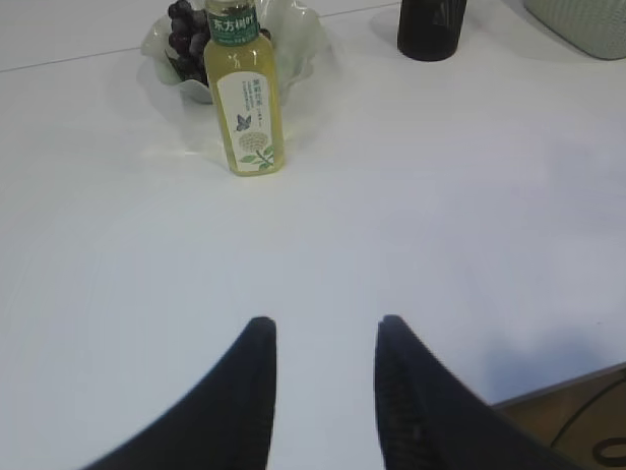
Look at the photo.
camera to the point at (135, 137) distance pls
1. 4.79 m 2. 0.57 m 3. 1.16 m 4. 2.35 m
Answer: 2
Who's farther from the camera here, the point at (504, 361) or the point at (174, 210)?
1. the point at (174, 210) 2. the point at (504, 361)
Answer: 1
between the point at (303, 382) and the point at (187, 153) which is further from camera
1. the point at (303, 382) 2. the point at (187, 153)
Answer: 2
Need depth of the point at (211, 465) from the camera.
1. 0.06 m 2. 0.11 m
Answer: 1
